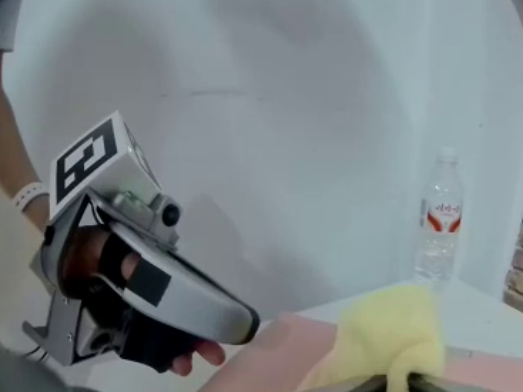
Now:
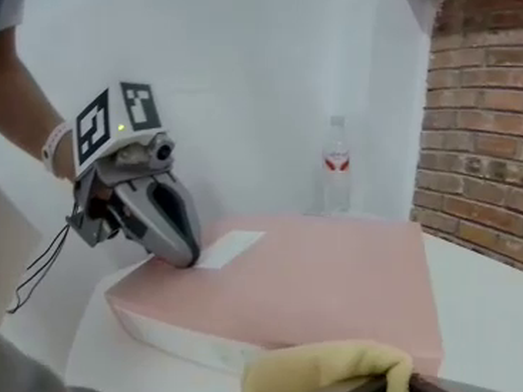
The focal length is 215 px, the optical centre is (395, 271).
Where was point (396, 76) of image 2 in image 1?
[512, 100]
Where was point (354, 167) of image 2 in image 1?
[461, 225]
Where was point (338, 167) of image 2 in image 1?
[446, 227]
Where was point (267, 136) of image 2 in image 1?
[335, 169]
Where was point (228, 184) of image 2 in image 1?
[278, 235]
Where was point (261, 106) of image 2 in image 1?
[329, 125]
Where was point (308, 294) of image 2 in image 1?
out of view
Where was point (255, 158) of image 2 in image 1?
[318, 200]
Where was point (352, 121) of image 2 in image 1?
[457, 158]
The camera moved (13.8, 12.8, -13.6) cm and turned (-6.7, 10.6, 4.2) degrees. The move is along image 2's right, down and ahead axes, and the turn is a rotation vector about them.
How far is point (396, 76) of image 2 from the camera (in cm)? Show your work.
Same point in image 1: (512, 100)
Lens distortion: too large to triangulate
Depth: about 45.6 cm
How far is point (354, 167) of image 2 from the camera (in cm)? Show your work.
Same point in image 1: (461, 225)
Lens distortion: too large to triangulate
Depth: about 50.9 cm
